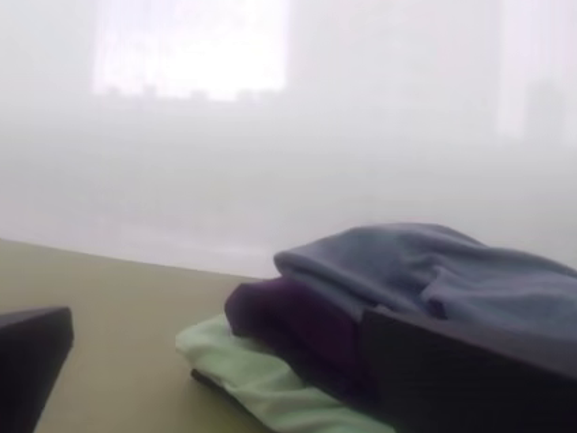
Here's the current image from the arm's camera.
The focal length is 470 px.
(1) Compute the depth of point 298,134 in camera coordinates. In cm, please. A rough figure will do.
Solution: about 66 cm
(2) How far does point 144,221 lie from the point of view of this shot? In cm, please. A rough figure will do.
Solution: about 69 cm
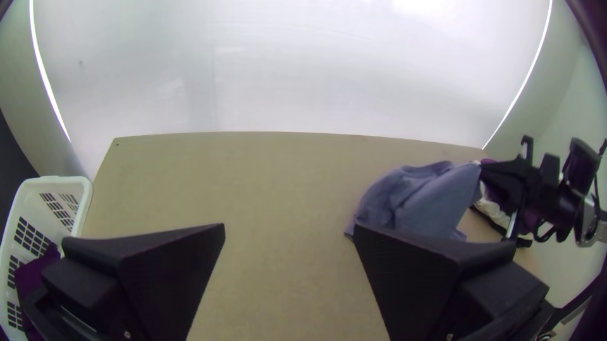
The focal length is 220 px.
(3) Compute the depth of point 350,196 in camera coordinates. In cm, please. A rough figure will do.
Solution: about 39 cm
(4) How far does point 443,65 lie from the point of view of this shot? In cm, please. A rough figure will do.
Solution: about 48 cm
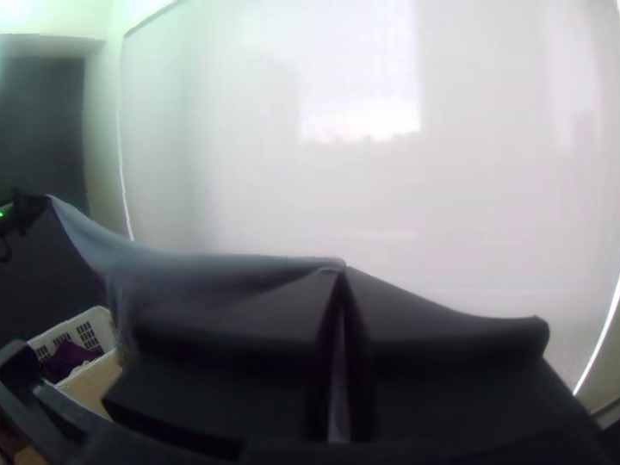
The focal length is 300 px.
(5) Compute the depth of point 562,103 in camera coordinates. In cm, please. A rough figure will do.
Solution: about 44 cm
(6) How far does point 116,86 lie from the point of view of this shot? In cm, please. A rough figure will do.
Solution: about 106 cm
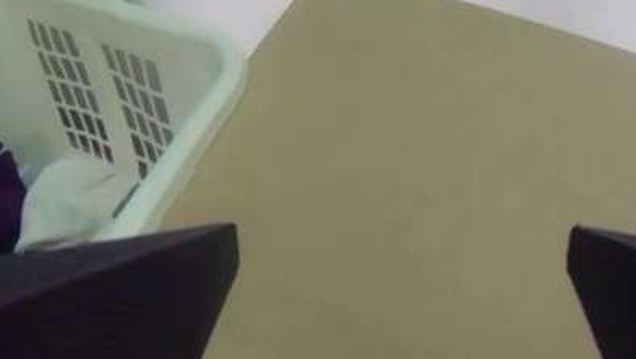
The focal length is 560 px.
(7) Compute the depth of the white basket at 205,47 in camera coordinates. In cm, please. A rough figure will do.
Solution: about 43 cm
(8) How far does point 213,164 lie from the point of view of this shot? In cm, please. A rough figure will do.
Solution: about 38 cm
